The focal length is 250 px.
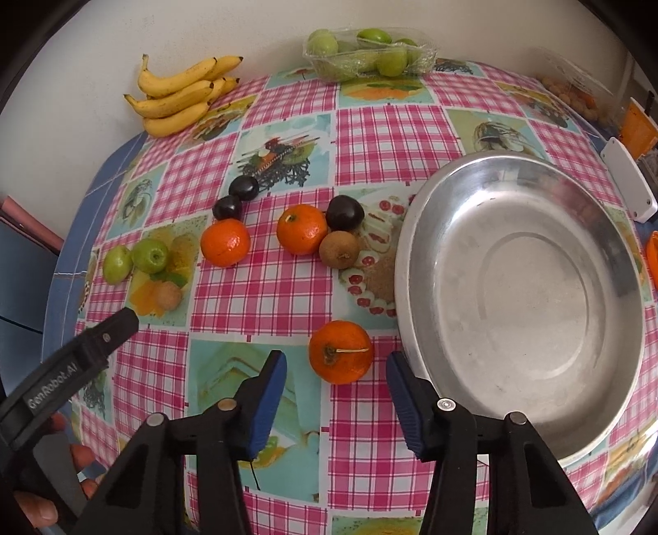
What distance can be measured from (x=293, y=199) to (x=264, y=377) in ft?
0.533

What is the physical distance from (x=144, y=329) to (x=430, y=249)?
0.876 ft

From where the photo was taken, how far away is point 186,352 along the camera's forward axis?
0.600ft

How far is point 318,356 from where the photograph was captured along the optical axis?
0.442 ft

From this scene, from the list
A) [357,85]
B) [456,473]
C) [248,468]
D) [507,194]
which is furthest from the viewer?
[357,85]

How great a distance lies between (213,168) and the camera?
0.821 ft

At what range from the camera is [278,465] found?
14.2 centimetres

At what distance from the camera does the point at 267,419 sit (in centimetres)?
7.9

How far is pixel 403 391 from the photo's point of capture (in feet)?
0.287

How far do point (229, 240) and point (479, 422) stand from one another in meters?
0.183

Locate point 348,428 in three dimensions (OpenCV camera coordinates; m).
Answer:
(0.010, 0.088, 0.144)

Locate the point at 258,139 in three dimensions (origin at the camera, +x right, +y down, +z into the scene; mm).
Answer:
(-89, -176, 249)

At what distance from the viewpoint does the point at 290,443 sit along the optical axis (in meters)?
0.146

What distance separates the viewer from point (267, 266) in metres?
0.193

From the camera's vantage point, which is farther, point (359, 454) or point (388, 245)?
point (388, 245)

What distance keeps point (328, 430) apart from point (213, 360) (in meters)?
0.102

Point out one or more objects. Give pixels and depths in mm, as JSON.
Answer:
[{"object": "steel bowl", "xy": [535, 288], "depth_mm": 145}, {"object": "kiwi", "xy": [339, 249], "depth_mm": 161}, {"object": "orange", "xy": [340, 352], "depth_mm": 130}]

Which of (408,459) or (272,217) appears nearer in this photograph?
(408,459)
